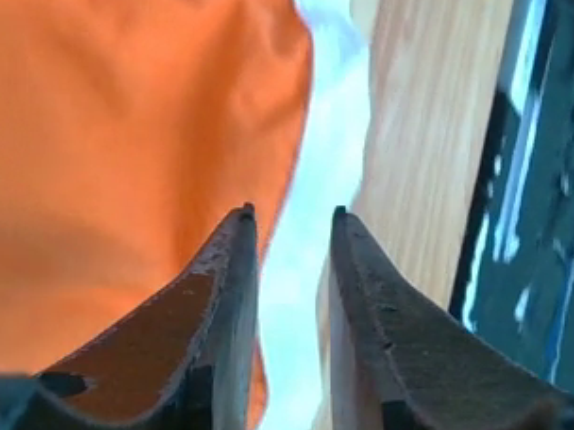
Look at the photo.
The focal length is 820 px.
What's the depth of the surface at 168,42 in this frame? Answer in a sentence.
The camera sees the surface at 168,42 at a depth of 19.3 cm.
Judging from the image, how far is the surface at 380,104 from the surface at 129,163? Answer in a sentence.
In the real scene, the surface at 380,104 and the surface at 129,163 are separated by 10.0 cm, point to point.
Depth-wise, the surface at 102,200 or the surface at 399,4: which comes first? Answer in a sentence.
Between the surface at 102,200 and the surface at 399,4, the one closer to the camera is the surface at 102,200.
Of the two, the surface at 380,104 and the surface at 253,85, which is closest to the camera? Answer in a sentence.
Looking at the surface at 380,104 and the surface at 253,85, what sits nearer the lens is the surface at 253,85.
